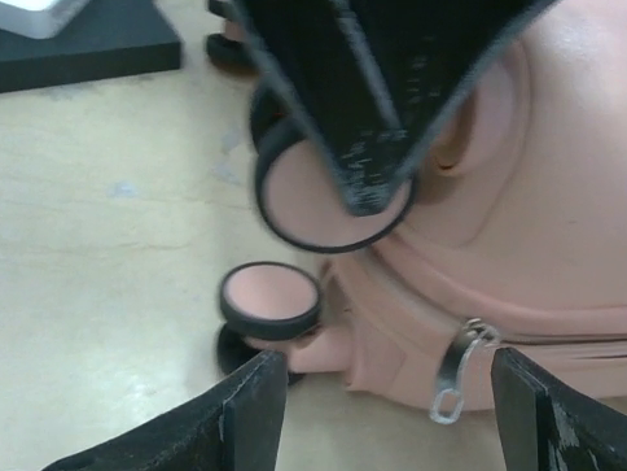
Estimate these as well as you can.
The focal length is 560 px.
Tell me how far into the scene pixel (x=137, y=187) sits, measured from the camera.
roughly 40.1 cm
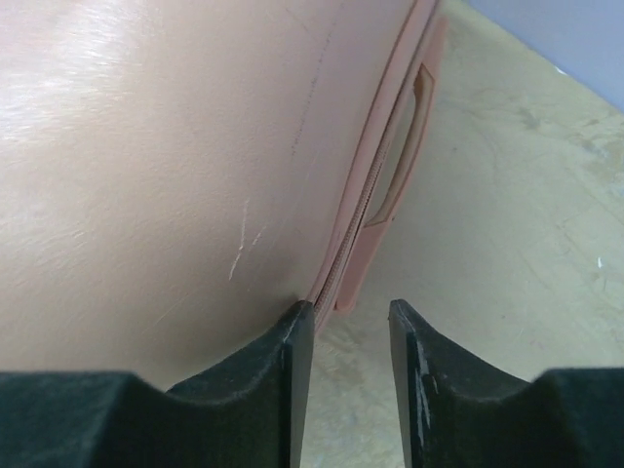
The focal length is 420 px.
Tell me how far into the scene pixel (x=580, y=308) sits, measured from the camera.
roughly 29.8 cm
